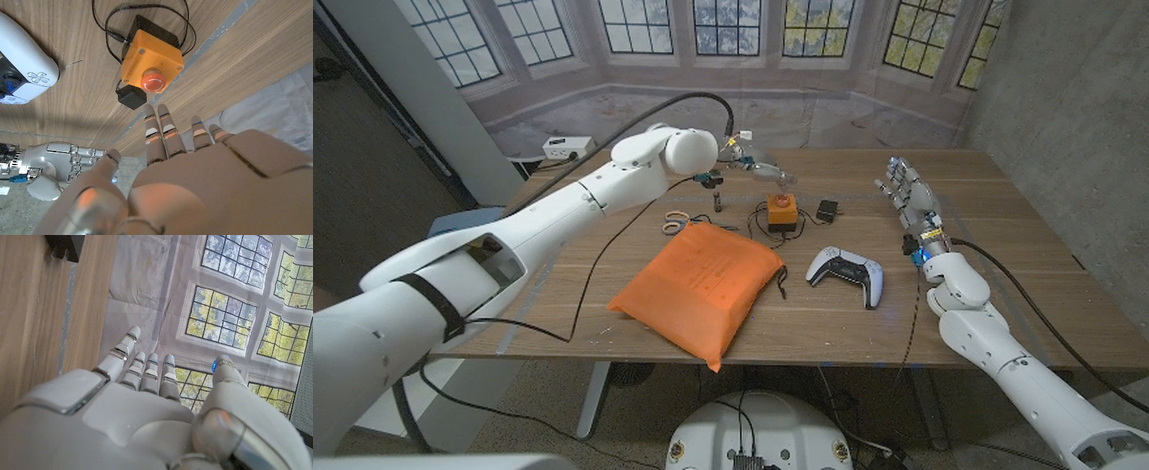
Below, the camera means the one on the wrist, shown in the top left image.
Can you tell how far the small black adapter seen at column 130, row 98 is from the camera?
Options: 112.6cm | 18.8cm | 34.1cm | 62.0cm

34.1cm

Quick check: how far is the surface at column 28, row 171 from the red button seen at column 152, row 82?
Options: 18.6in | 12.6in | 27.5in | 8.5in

12.6in

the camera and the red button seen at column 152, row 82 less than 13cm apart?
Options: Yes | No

No

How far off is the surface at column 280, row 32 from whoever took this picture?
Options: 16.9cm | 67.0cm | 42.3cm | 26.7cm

26.7cm

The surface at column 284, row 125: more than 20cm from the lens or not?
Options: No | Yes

Yes

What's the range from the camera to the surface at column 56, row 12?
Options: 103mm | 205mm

205mm

